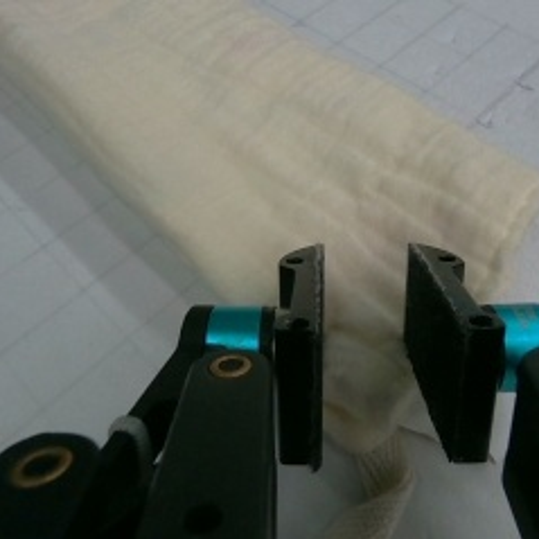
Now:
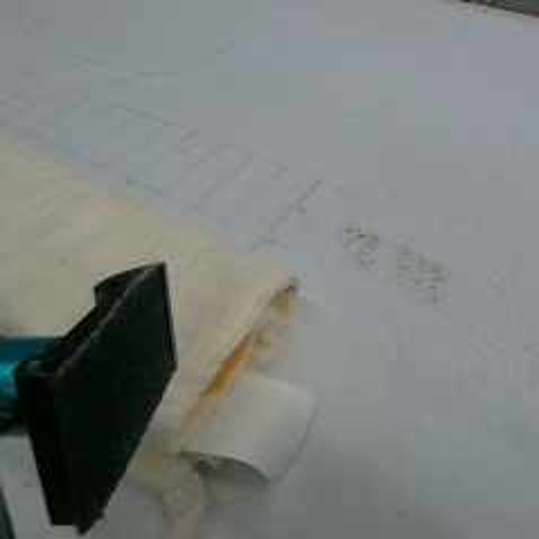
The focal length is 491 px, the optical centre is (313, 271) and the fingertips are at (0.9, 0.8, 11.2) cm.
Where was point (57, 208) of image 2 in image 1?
[219, 61]
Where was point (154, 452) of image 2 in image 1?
[350, 413]
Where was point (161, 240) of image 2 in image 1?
[357, 113]
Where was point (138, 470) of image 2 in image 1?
[331, 428]
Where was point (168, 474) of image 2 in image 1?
[365, 436]
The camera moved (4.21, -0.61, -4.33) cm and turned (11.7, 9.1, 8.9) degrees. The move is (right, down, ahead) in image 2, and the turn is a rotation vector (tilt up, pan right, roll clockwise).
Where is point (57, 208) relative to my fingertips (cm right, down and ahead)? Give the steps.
Same point in image 1: (219, 61)
Lens distortion: small
With the camera's turn undone = (219, 61) rotated by (-11.7, -9.1, -8.9) degrees = (120, 187)
Shift in x = 120 - 57 = 63 px
Pixels from centre = 120 - 313 = -193 px
Depth = (focal length · move right - pixels from centre · move ahead) / shift = (491 · 4.21 - (-193) · (-4.33)) / 63 = (2067.11 - 835.69) / 63 = 1231.42 / 63 = 19.5 cm
Right of the camera = (x - centre x) · depth / focal length = (57 - 313) · 19.5 / 491 = -10.2 cm
Down from the camera = (y - centre y) · depth / focal length = (208 - 271) · 19.5 / 491 = -2.5 cm
From the fingertips = (right, down, depth) - fingertips = (-10.2, -2.5, 19.5) - (0.9, 0.8, 11.2) = (-11.1, -3.3, 8.3) cm
Would the fingertips close on that exact spot? no
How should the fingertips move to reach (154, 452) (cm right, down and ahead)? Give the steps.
Same point in image 1: (350, 413)
Lens distortion: small
With the camera's turn undone = (350, 413) rotated by (-11.7, -9.1, -8.9) degrees = (303, 527)
Shift in x = 303 - 154 = 149 px
Pixels from centre = 303 - 313 = -10 px
Depth = (focal length · move right - pixels from centre · move ahead) / shift = (491 · 4.21 - (-10) · (-4.33)) / 149 = (2067.11 - 43.3) / 149 = 2023.81 / 149 = 13.6 cm
Right of the camera = (x - centre x) · depth / focal length = (154 - 313) · 13.6 / 491 = -4.4 cm
Down from the camera = (y - centre y) · depth / focal length = (452 - 271) · 13.6 / 491 = 5.0 cm
From the fingertips = (right, down, depth) - fingertips = (-4.4, 5.0, 13.6) - (0.9, 0.8, 11.2) = (-5.3, 4.2, 2.4) cm
Would the fingertips close on that exact spot? no
